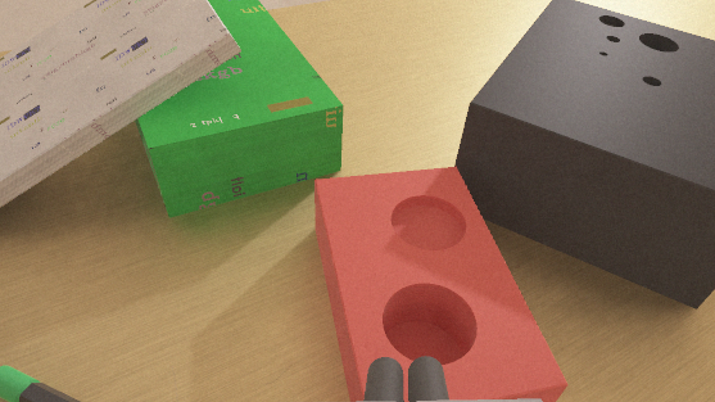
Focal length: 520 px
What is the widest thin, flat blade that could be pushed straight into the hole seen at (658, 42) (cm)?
2.0
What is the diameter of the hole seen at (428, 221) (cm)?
2.9
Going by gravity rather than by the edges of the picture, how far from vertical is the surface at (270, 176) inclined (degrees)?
0
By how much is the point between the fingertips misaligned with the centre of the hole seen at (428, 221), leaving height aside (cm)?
9.7
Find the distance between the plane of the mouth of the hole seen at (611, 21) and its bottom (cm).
0.4
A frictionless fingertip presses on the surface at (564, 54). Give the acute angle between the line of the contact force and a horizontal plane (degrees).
90
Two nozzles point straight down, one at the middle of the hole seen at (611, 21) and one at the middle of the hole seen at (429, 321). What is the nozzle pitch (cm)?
20.8
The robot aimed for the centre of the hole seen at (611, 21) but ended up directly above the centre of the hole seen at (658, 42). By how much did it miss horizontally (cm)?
2.8
